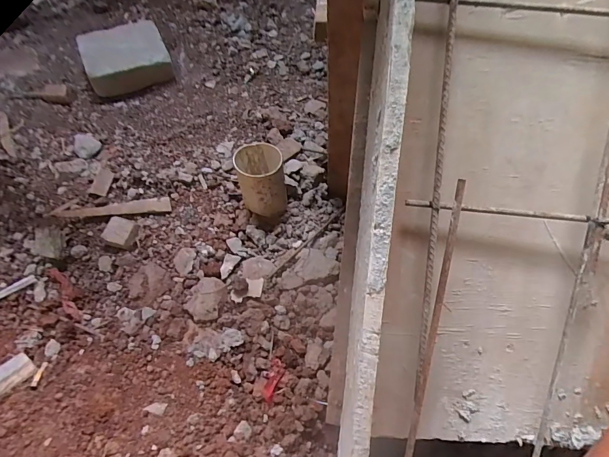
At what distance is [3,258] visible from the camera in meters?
0.689

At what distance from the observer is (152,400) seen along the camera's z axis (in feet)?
1.890

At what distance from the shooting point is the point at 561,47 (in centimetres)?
46.3

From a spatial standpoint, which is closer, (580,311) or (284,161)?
(580,311)

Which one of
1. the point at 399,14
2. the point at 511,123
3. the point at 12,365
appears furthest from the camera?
the point at 12,365

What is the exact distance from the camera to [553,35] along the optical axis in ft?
1.520

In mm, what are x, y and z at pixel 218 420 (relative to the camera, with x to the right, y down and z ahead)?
(-131, 291, 570)

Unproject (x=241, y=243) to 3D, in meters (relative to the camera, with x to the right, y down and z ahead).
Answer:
(-0.123, 0.030, 0.726)

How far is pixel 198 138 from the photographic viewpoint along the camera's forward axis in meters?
0.849

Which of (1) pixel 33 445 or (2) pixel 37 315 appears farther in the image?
(2) pixel 37 315

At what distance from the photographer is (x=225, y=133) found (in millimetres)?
855

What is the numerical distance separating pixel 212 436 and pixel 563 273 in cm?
53.6

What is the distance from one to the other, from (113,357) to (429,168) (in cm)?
56.2

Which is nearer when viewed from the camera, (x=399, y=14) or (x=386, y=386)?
(x=399, y=14)

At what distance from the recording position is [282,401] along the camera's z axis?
0.597m

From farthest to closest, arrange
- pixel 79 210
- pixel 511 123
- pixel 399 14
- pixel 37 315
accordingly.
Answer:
pixel 79 210 > pixel 37 315 > pixel 511 123 > pixel 399 14

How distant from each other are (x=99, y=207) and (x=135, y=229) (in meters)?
0.107

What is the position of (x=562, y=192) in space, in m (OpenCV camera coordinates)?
(0.326, -0.046, 0.474)

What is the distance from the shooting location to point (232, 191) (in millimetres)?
781

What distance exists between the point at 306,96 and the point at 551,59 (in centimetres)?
58.3

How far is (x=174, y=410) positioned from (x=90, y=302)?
0.844 feet

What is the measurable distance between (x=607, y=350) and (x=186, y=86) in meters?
0.989

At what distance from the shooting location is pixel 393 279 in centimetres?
48.9
